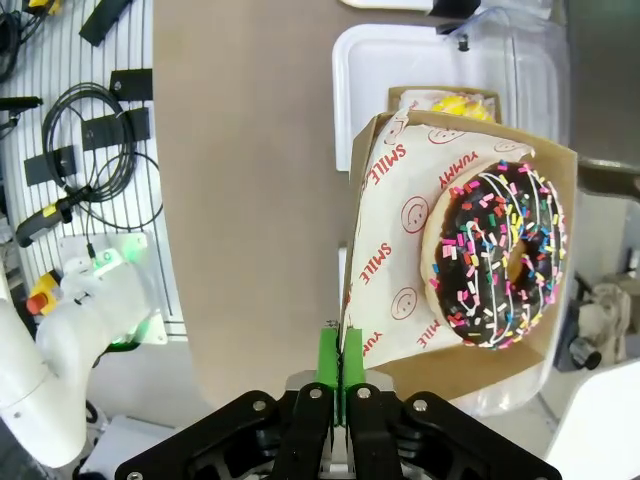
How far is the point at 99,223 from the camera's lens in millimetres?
635

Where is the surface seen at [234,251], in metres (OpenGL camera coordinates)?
(-0.120, -0.004, -0.494)

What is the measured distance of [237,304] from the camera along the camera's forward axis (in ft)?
1.702

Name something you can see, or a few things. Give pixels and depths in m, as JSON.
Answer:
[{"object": "sprinkled donut", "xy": [497, 254], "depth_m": 0.145}, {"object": "cardboard box", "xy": [469, 133], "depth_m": 0.154}]

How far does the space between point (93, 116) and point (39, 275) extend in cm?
39.9

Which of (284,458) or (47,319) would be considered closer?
(284,458)

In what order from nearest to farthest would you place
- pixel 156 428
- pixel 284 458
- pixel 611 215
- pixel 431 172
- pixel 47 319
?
pixel 284 458, pixel 431 172, pixel 47 319, pixel 611 215, pixel 156 428

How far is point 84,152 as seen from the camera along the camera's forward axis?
59.0 centimetres

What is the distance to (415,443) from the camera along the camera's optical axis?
0.090 m

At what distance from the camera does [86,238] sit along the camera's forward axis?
0.632m

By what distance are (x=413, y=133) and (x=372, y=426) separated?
11.6 cm

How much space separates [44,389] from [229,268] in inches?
12.39

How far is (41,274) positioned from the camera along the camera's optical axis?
663 millimetres

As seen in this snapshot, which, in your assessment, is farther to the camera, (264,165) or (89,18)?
(89,18)

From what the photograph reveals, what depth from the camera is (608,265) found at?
52.91 inches

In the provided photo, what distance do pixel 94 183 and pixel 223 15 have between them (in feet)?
1.388

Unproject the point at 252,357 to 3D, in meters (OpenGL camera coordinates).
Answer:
(-0.108, -0.172, -0.547)

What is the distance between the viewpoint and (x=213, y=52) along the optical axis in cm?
41.1
